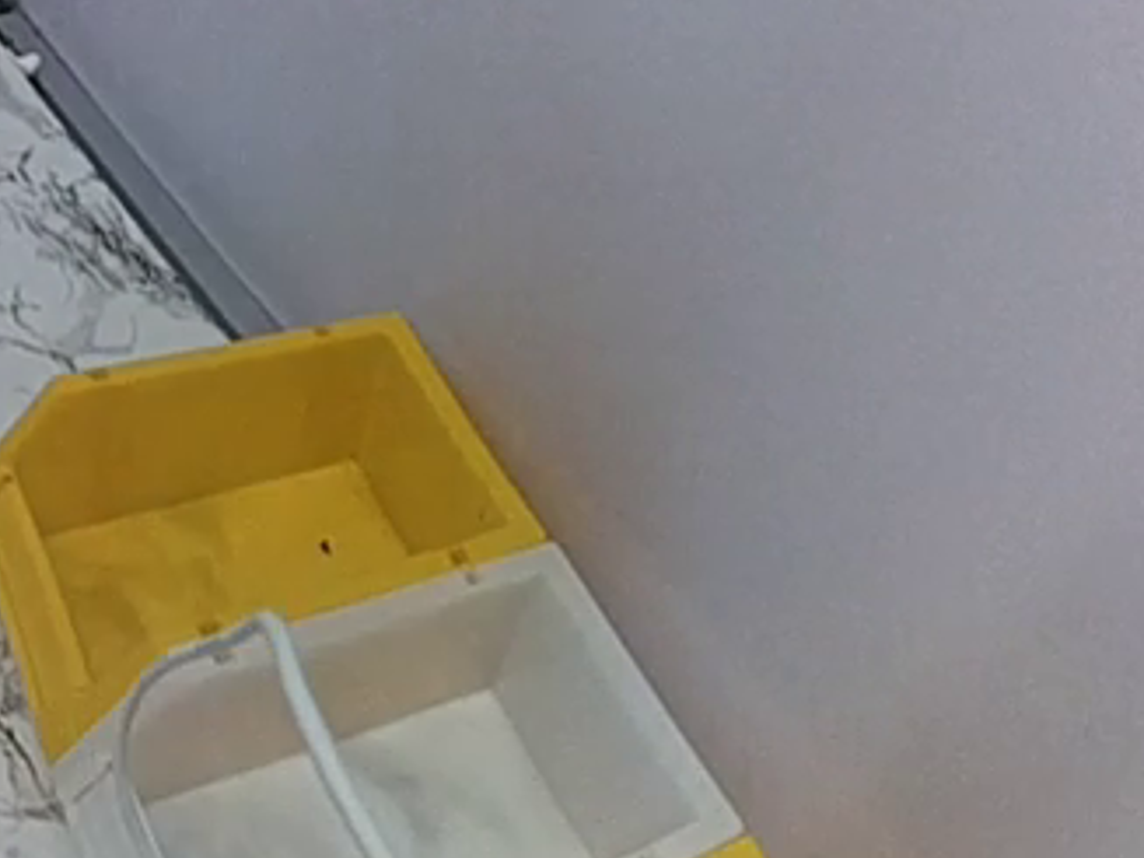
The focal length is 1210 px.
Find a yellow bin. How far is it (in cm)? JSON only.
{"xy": [299, 474], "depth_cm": 50.5}
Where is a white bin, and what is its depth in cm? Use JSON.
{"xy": [523, 765], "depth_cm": 43.7}
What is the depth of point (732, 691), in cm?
41.1
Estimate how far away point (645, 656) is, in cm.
44.3
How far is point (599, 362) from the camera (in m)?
0.411
